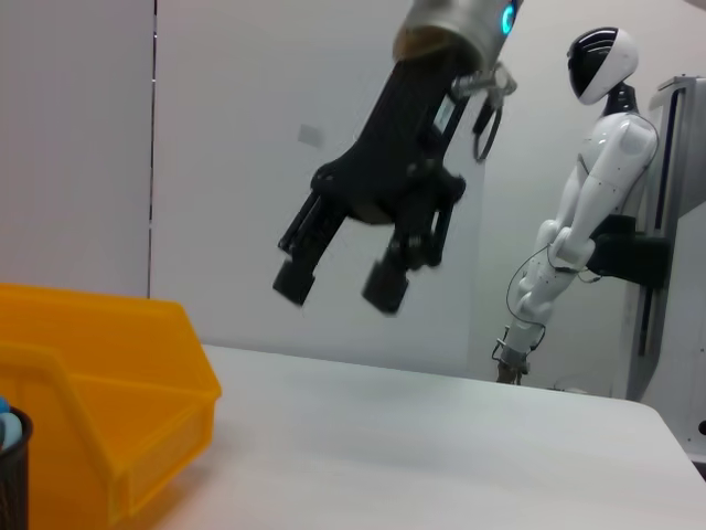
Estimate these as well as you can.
the yellow can near (99, 385) or the spot at pixel (480, 293) nearer camera: The yellow can near (99, 385)
the white table near (442, 442) depth value: 0.573 meters
farther from viewpoint the spot at pixel (702, 279) vs the spot at pixel (129, 115): The spot at pixel (702, 279)
distance from the white table near (442, 442) to the yellow can near (99, 385): 0.280 meters
the spot at pixel (224, 142) depth: 0.811 meters
the spot at pixel (184, 301) z distance from camera: 0.847 meters
